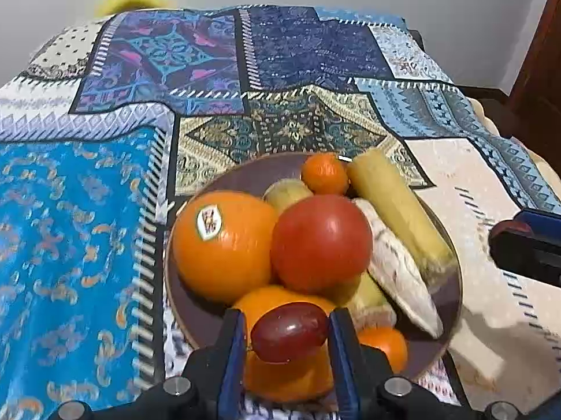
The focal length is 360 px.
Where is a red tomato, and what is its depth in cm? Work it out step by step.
Location: (322, 238)
Opposite edges: (272, 261), (367, 222)
Apparent span = √((367 - 272)² + (261 - 222)²) = 103 px
Actual span ≈ 4.9 cm
Distance from the camera = focal length × actual span / apparent span = 360 × 4.9 / 103 = 17.1 cm
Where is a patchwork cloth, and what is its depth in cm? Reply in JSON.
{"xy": [10, 293], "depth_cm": 17.3}
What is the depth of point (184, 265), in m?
0.179
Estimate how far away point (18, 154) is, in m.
0.247
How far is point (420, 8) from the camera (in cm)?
130.5
